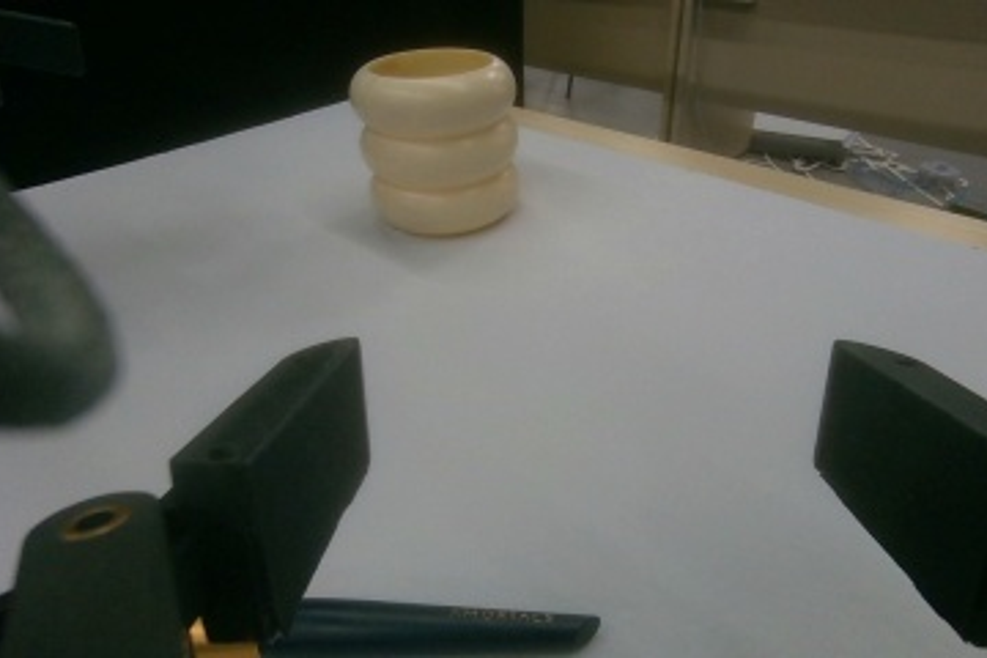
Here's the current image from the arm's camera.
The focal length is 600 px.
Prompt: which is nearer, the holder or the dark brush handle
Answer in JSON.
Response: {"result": "dark brush handle"}

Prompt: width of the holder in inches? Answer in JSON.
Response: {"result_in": 3.8}

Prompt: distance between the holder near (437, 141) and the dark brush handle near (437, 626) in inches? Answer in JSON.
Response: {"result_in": 10.6}

